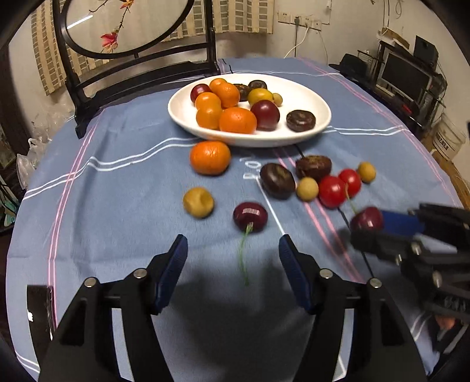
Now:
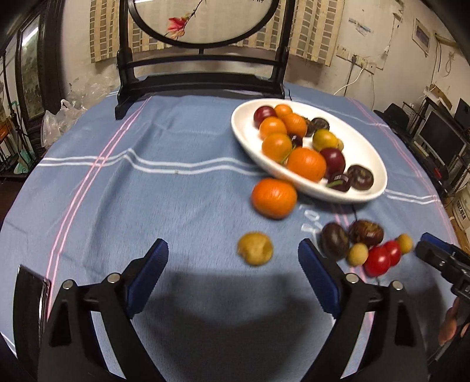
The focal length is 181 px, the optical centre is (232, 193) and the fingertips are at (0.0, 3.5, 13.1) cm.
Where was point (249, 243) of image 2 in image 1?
[188, 197]
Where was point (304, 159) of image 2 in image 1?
[230, 116]
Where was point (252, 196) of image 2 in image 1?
[190, 161]
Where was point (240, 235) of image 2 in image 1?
[183, 195]
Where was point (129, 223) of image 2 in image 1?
[101, 212]
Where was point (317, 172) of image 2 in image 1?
[245, 124]
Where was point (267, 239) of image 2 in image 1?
[204, 190]
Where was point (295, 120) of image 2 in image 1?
[226, 88]
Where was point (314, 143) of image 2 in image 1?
[249, 103]
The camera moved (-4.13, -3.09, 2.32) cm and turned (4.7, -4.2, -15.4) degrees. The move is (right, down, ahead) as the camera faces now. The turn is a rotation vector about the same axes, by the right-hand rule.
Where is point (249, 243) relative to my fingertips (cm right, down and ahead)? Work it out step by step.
In image 1: (188, 197)
Lens distortion: small
Without the rotation = (188, 197) rotated by (-4.7, 4.2, 15.4) degrees = (200, 202)
Disparity in x = 200 - 249 = -49 px
Pixels from centre = 200 - 232 = -32 px
Depth = (focal length × move right - pixels from centre × move ahead) / disparity = (181 × (-4.13) - (-32) × 2.32) / (-49) = (-747.53 - (-74.24)) / (-49) = -673.29 / (-49) = 13.7 cm
Right of the camera ≈ 1.4 cm
Down from the camera ≈ 4.0 cm
From the fingertips = (right, down, depth) - fingertips = (1.4, 4.0, 13.7) - (0.0, 3.5, 13.1) = (1.4, 0.5, 0.6) cm
Between the fingers? maybe
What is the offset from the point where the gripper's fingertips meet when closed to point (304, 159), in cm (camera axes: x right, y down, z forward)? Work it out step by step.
In image 1: (230, 116)
Lens distortion: too large to triangulate
Depth by eye ≈ 17.2 cm
Right of the camera ≈ 7.4 cm
Down from the camera ≈ -3.4 cm
From the fingertips = (right, down, depth) - fingertips = (7.4, -3.4, 17.2) - (0.0, 3.5, 13.1) = (7.4, -6.9, 4.1) cm
Between the fingers? no
